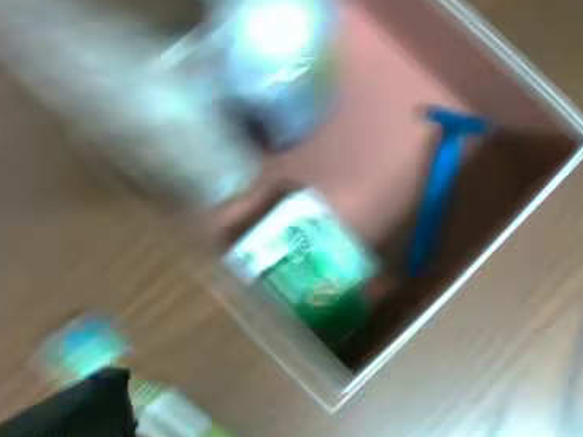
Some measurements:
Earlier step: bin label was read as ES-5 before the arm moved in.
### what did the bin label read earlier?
The bin label read ES-5.

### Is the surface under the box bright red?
No, the surface is brown and looks like wood.

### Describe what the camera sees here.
A blurry view of an open box on a wood-look surface, with several small items in and around it.

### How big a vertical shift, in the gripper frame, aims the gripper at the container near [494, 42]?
Up: 0.029 meters

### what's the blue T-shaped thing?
a razor, by the look of it

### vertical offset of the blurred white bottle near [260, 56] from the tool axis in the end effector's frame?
Up: 0.028 meters

